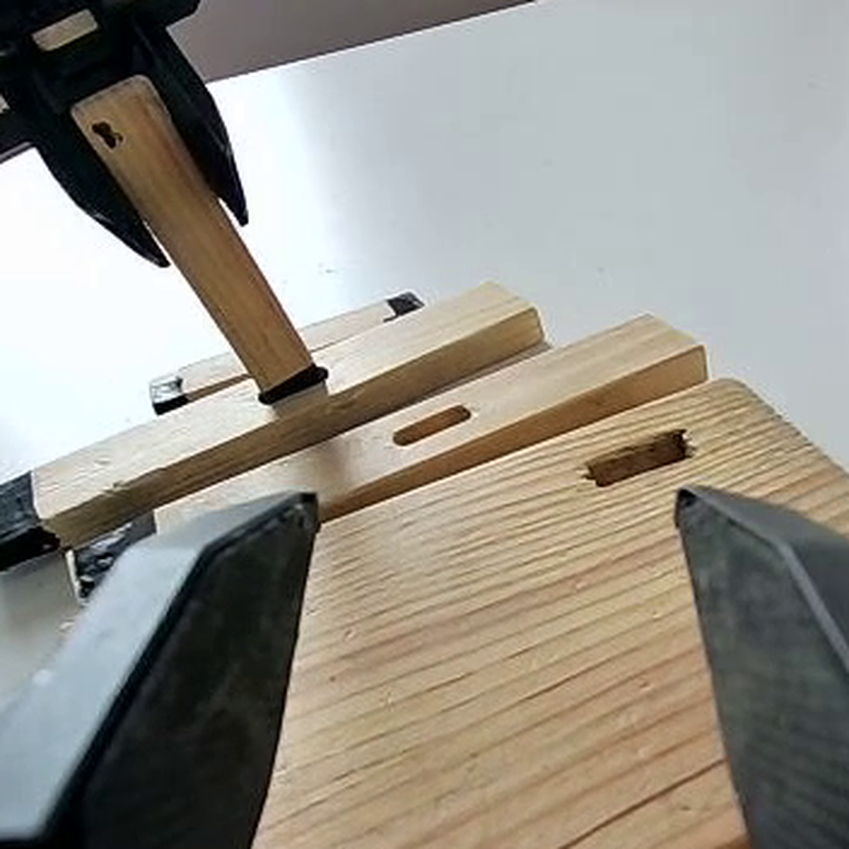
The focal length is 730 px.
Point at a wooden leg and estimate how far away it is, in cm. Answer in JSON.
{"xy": [129, 126], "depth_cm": 22.7}
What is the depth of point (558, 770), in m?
0.159
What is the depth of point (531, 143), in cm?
49.4
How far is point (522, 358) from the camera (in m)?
0.302
